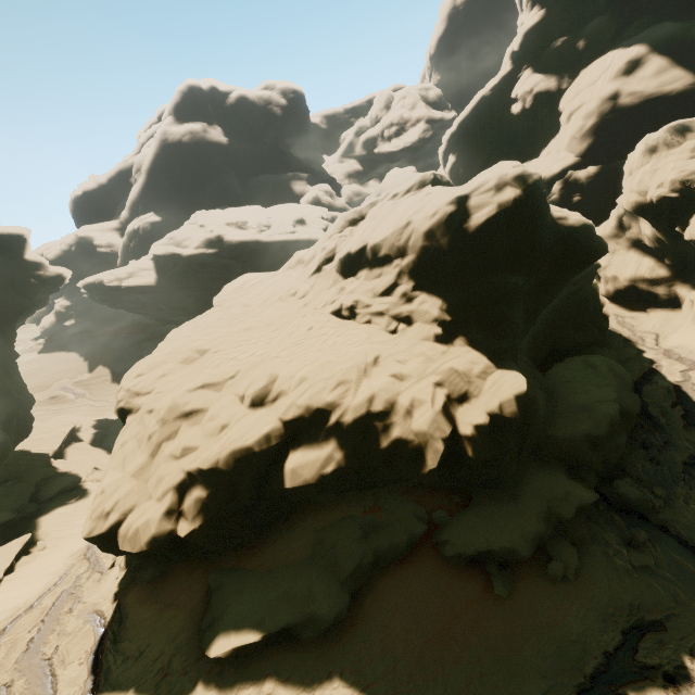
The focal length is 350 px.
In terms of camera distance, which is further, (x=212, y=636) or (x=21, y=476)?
(x=21, y=476)

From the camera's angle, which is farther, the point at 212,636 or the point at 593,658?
the point at 212,636

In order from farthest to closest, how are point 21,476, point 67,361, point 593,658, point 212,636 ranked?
point 67,361
point 21,476
point 212,636
point 593,658

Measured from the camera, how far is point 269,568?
11.3 m

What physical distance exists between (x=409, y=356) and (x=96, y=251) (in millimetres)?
76719

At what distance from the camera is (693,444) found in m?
13.4

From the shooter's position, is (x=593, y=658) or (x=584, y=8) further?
(x=584, y=8)

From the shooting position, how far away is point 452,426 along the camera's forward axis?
10.4m

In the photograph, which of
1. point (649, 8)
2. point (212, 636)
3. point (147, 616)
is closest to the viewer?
point (212, 636)

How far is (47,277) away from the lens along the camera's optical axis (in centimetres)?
3178

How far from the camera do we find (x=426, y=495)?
12016 mm

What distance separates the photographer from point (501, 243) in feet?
39.9

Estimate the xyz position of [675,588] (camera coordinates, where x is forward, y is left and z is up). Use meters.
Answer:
(9.41, -8.89, -6.51)

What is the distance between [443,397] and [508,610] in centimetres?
607

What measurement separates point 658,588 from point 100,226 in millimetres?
91887

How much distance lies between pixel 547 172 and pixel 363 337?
2924 centimetres

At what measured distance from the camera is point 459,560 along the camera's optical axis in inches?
417

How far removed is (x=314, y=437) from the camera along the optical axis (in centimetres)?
1102

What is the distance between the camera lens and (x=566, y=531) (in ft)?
36.4

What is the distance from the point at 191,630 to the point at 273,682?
10.7 ft

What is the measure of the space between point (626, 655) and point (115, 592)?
1689cm

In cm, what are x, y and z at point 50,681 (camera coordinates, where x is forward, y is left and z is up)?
(1106, 945, -1063)

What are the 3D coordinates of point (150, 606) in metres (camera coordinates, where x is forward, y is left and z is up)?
(12.15, 6.89, -9.05)
